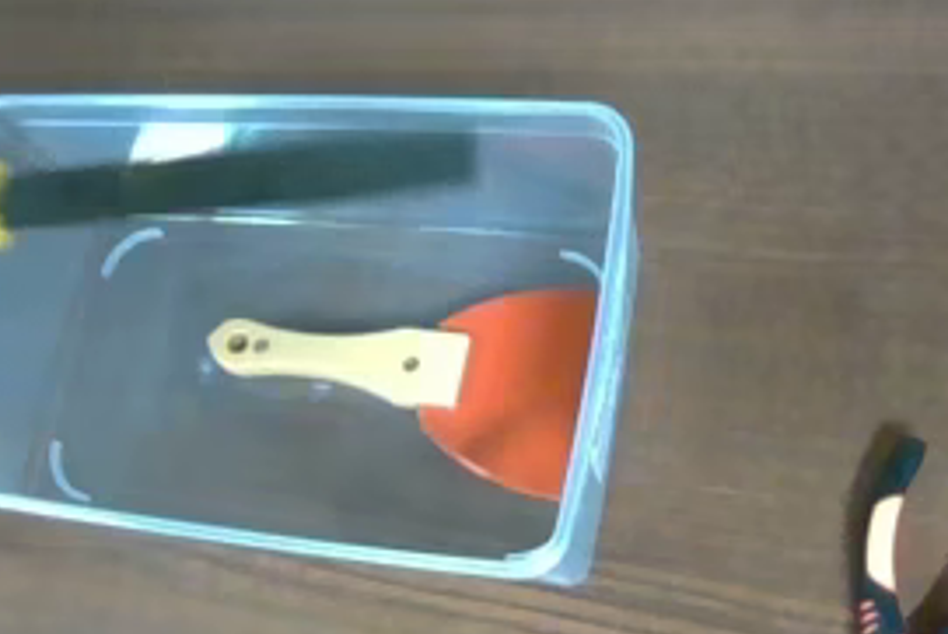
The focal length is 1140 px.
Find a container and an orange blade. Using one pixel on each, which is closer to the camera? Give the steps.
Container: pixel (57, 408), depth ≈ 58.1 cm
Orange blade: pixel (508, 425), depth ≈ 49.9 cm
Depths: 49.9 < 58.1
Closer to the camera: orange blade
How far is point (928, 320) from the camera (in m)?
0.481
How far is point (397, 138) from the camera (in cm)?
49.8
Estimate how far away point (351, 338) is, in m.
0.528
